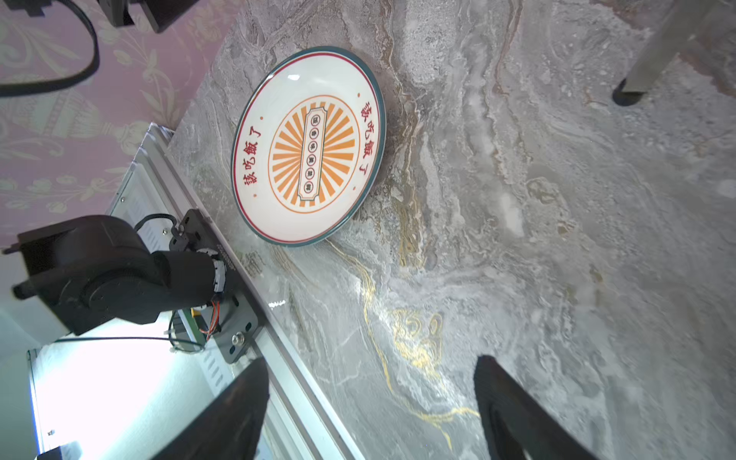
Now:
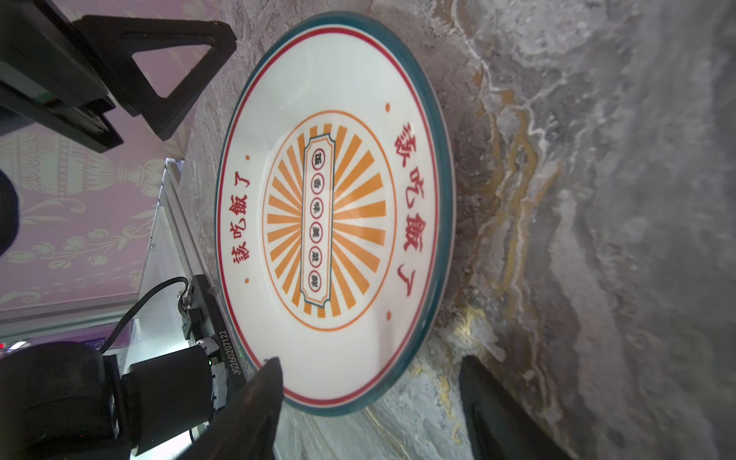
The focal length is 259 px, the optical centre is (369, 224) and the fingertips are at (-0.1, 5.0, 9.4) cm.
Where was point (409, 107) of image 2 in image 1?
[369, 95]
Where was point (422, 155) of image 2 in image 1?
[374, 115]
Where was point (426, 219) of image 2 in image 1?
[374, 140]
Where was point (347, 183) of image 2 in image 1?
[333, 132]
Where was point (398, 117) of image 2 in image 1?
[364, 100]
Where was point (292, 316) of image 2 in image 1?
[290, 211]
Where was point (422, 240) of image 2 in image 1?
[372, 150]
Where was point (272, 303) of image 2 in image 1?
[275, 206]
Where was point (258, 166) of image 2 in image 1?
[268, 124]
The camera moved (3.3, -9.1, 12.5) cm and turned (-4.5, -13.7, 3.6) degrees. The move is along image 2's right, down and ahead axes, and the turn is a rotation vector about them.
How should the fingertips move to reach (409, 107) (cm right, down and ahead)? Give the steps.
Same point in image 1: (369, 95)
Lens distortion: small, but non-square pixels can throw off triangulation
Estimated depth: about 10.7 cm
Right of the camera: about 1.6 cm
Down from the camera: about -4.5 cm
Offset = (right, down, depth) - fingertips = (1.6, -4.5, 10.7) - (-0.1, 5.0, 9.4) = (1.7, -9.5, 1.3) cm
Between the fingers? no
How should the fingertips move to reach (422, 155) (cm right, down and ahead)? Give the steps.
Same point in image 1: (374, 115)
Lens distortion: small, but non-square pixels can throw off triangulation
Estimated depth: about 10.3 cm
Right of the camera = (x - centre x) * depth / focal length = (422 - 369) * 10.3 / 259 = 2.1 cm
Down from the camera = (y - centre y) * depth / focal length = (155 - 224) * 10.3 / 259 = -2.7 cm
Offset = (right, down, depth) - fingertips = (2.1, -2.7, 10.3) - (-0.1, 5.0, 9.4) = (2.2, -7.7, 0.9) cm
Between the fingers? no
